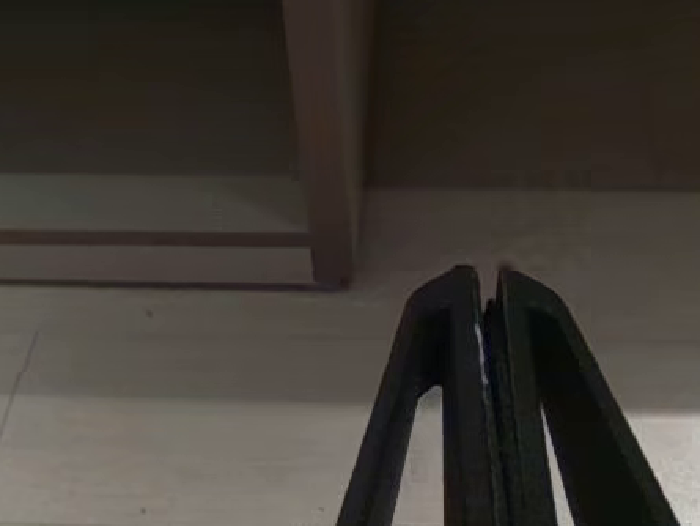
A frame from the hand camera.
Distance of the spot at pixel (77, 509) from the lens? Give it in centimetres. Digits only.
82.4
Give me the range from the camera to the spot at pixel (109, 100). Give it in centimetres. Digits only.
104.0
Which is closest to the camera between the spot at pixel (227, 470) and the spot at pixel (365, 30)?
spot at pixel (227, 470)
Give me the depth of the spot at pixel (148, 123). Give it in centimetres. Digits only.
101.5
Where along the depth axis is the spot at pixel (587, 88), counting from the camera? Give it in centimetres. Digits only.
112.2
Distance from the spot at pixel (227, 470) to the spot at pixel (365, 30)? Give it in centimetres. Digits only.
46.7
